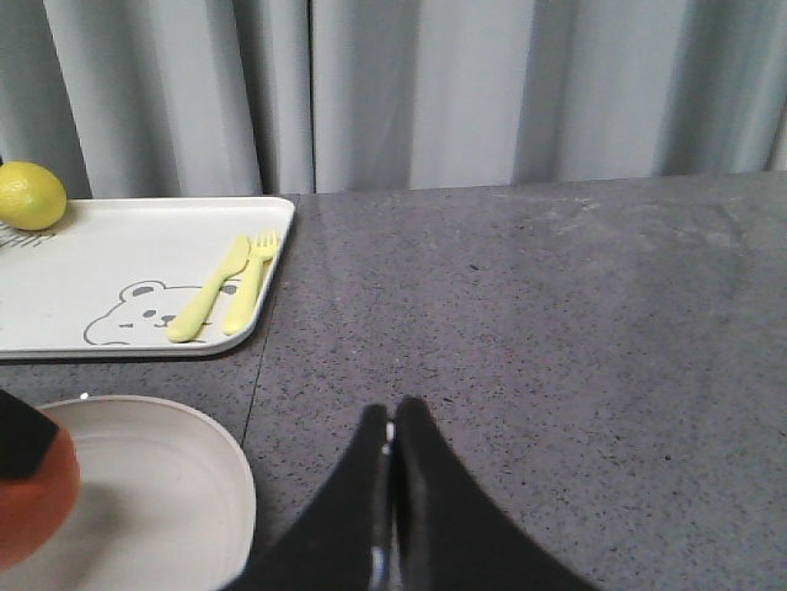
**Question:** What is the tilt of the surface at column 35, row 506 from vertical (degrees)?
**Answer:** 14

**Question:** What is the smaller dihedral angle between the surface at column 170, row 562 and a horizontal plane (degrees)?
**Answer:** 1

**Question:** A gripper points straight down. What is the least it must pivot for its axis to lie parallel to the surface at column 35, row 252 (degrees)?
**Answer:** 90

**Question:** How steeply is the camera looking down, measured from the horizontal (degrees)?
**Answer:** 31

